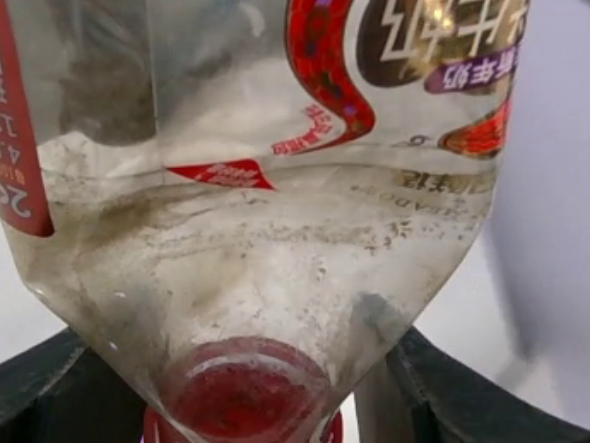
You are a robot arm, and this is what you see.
[request] What's nearer the camera in this picture, the spot at pixel 534,289 or the spot at pixel 113,149?
[a] the spot at pixel 113,149
[b] the spot at pixel 534,289
[reply] a
[request] I'd like the distance from the camera to the spot at pixel 279,16.
[a] 4cm
[b] 15cm
[c] 8cm
[d] 28cm
[reply] c
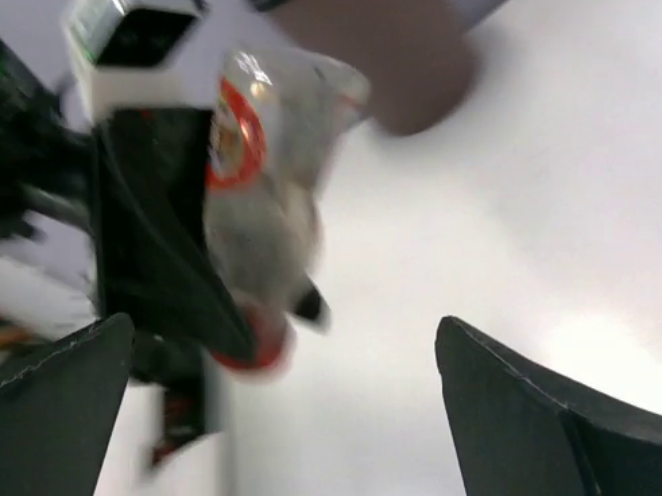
[request] What's nearer the camera in this picture, the spot at pixel 421,392 or the spot at pixel 177,487?
[a] the spot at pixel 421,392
[b] the spot at pixel 177,487
[reply] a
[request] I'd like the distance from the camera to the spot at pixel 65,303.
[a] 38cm
[b] 69cm
[reply] b
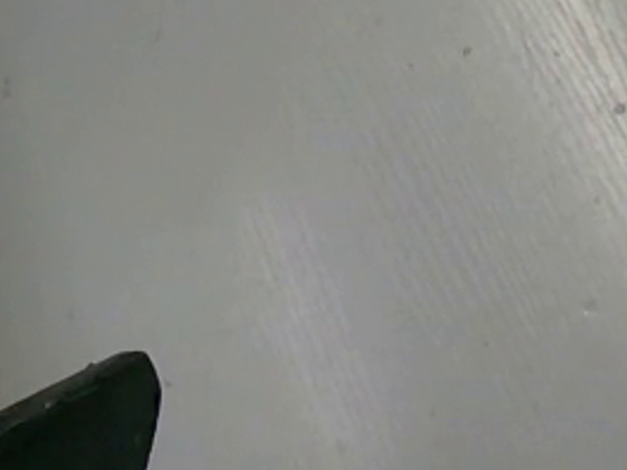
[request] What's nearer the camera in this picture, the spot at pixel 65,418 or the spot at pixel 535,366?
[a] the spot at pixel 535,366
[b] the spot at pixel 65,418
[reply] b
[request] I'd like the distance from the camera to the spot at pixel 39,259.
[a] 12cm
[b] 23cm
[c] 43cm
[reply] c
